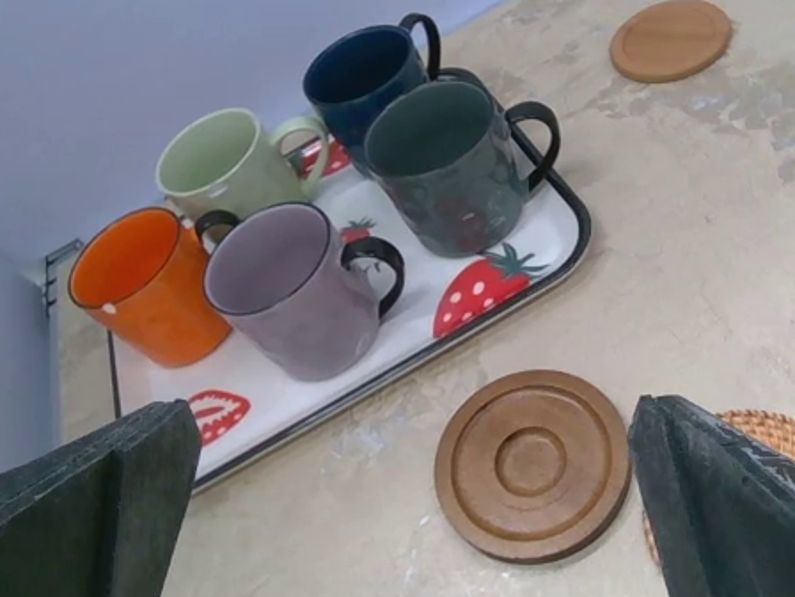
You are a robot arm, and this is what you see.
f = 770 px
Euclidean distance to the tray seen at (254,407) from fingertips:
393 mm
